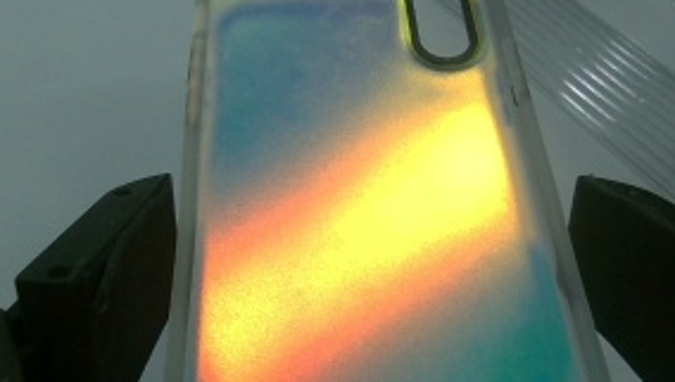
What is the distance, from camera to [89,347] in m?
0.06

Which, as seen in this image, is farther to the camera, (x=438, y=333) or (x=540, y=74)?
(x=540, y=74)

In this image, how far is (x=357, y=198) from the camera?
89mm

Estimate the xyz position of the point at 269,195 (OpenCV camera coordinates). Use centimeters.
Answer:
(-1.2, 0.1, 8.9)

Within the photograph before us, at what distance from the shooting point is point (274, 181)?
9.1 cm

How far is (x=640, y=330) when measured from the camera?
8.2 cm

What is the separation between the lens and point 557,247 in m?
0.08

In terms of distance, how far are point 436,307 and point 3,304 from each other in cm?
14.0

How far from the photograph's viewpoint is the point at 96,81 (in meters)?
0.21

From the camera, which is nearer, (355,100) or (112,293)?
(112,293)

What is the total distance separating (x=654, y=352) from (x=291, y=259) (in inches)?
2.27

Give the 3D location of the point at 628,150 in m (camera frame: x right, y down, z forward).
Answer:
(0.140, -0.019, 0.254)

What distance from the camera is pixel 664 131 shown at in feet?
0.88

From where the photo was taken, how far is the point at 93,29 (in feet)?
0.77

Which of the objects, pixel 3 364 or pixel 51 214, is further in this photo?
pixel 51 214

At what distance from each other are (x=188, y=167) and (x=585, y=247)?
7.3cm

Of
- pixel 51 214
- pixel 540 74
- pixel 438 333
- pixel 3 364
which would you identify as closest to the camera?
pixel 3 364

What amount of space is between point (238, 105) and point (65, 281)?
1.92 inches

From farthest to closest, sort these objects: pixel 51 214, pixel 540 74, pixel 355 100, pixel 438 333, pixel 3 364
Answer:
1. pixel 540 74
2. pixel 51 214
3. pixel 355 100
4. pixel 438 333
5. pixel 3 364

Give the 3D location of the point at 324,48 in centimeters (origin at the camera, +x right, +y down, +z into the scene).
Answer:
(-0.3, -3.0, 10.7)

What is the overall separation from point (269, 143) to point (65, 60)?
0.17 m

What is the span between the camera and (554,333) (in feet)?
0.25
